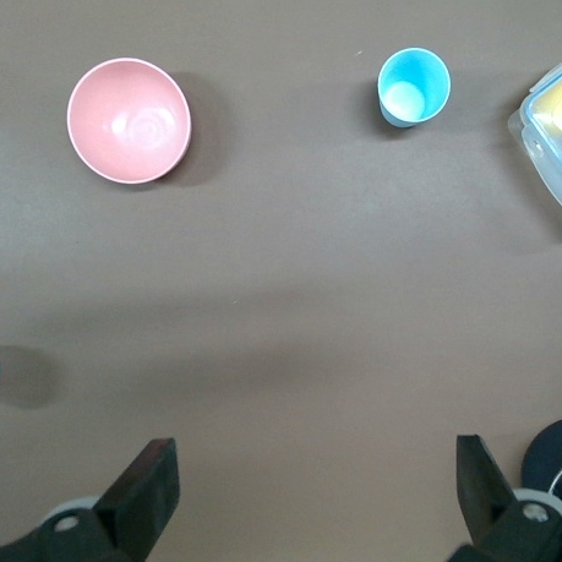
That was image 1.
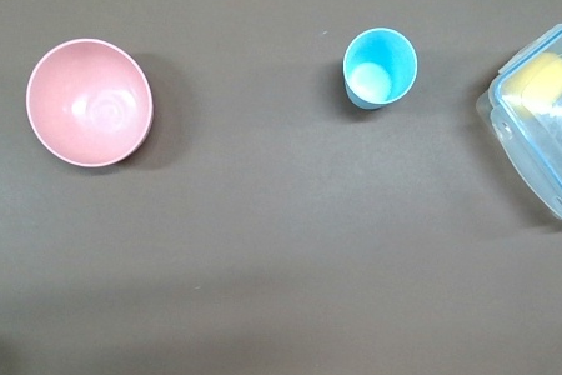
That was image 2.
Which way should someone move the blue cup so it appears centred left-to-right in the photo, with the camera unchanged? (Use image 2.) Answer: left
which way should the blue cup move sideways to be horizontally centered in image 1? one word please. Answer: left
